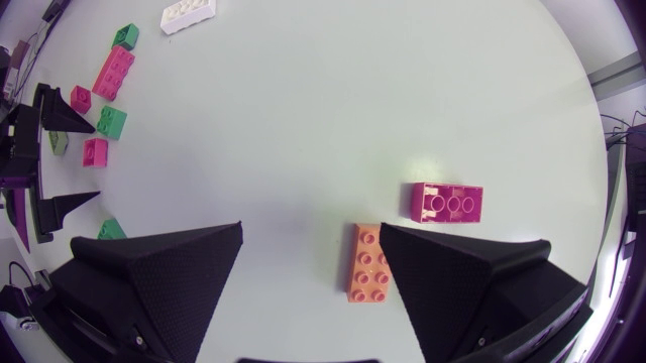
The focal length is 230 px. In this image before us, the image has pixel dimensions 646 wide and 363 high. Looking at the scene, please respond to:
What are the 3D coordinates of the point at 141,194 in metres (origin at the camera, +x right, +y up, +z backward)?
(-0.174, -0.025, -0.184)

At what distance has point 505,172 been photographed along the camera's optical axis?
0.592 feet

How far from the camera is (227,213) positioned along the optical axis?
181 mm

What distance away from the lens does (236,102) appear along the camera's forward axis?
0.188 metres

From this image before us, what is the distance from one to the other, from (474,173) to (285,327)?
228 millimetres

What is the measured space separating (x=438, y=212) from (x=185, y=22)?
31.2 centimetres

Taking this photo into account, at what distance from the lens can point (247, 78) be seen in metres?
0.189

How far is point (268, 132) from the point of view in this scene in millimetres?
186

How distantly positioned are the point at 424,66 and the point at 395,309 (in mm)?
231

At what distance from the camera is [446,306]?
56mm

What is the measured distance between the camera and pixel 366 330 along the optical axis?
0.566 feet

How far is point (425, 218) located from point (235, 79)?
201 millimetres

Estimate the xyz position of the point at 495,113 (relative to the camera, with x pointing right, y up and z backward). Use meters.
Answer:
(0.193, 0.060, -0.185)

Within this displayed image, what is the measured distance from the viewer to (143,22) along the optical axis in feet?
0.657

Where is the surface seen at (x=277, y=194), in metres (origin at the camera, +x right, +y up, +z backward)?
(-0.030, -0.019, -0.182)

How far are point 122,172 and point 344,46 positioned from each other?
264 mm

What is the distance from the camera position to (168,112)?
0.189m

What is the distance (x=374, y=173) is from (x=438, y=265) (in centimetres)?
12.2
